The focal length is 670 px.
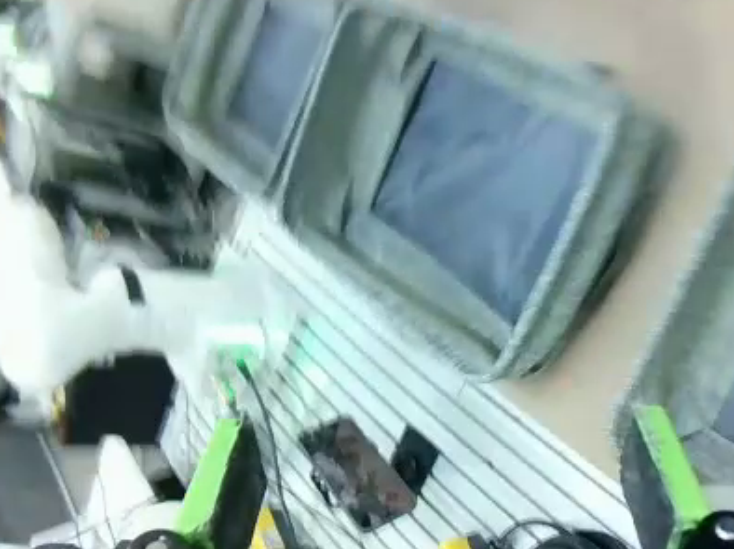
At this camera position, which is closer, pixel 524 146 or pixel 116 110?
pixel 524 146

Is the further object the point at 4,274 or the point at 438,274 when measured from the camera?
the point at 4,274

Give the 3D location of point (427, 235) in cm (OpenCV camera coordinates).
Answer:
(5.3, -3.4, 59.2)

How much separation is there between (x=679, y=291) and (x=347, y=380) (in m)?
0.55

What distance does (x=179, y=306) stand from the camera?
89.8 cm

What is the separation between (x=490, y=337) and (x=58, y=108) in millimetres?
1938

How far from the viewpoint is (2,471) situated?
10.985 feet

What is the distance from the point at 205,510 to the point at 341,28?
508mm

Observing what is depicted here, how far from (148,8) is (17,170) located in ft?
2.51

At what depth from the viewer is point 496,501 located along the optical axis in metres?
0.68

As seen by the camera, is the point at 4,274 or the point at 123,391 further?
the point at 123,391

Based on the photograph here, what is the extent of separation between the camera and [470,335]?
1.682 ft

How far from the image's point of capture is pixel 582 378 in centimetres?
47.6

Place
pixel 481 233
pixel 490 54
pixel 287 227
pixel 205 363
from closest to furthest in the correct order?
pixel 490 54, pixel 481 233, pixel 287 227, pixel 205 363

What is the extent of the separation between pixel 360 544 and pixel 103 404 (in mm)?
1528

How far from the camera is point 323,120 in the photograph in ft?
1.95

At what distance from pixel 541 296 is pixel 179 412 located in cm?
83.8

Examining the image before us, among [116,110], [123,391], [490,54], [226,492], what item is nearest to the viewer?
[226,492]

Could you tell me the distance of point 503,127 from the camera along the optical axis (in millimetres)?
544

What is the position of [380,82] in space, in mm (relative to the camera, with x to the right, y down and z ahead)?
(11, -177, 609)

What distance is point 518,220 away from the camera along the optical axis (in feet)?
1.72

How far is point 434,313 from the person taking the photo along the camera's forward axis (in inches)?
21.14

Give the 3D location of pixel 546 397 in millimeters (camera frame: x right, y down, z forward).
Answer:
(136, 94, 496)
